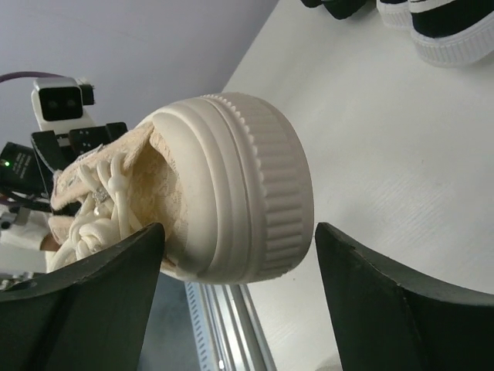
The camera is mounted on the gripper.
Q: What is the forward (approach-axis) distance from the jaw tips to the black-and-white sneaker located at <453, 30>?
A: Approximately 19.4 centimetres.
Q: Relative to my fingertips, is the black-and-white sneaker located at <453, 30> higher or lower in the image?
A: Higher.
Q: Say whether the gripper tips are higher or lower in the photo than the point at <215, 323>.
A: Higher.
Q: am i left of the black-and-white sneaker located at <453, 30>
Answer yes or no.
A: yes
